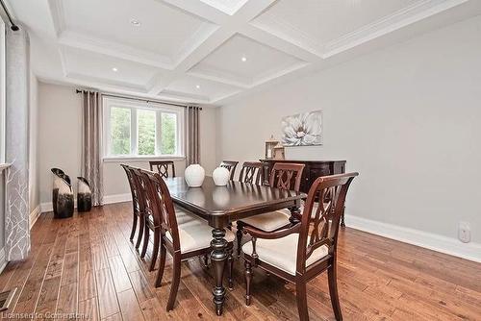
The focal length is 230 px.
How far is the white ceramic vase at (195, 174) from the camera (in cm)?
251.6
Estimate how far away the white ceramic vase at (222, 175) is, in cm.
257.4
